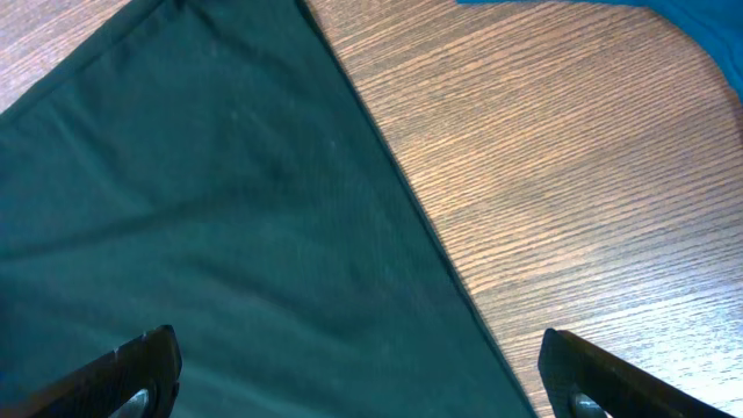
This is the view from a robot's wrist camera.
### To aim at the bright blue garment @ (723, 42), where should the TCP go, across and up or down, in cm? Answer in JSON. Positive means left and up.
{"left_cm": -17.1, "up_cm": 6.9}

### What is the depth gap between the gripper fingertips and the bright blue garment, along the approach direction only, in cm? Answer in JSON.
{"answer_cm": 12.7}

